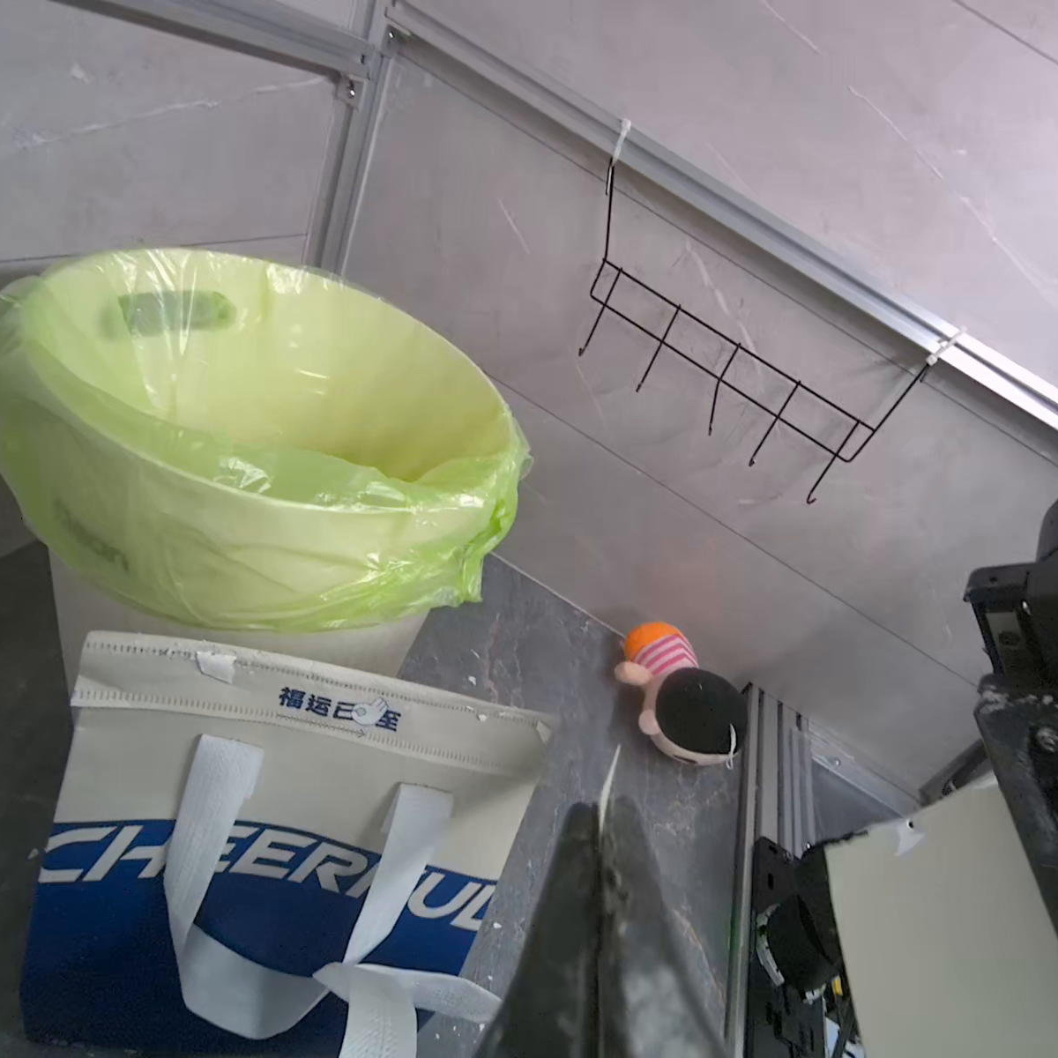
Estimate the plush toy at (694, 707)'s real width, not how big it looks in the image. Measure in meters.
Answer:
approximately 0.094 m
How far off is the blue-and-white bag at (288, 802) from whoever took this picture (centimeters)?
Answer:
approximately 27.2 cm
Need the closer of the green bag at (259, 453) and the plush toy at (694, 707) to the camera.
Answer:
the green bag
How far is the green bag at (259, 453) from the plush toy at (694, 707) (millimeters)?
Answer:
approximately 500 mm
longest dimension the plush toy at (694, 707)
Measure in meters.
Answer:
approximately 0.170 m
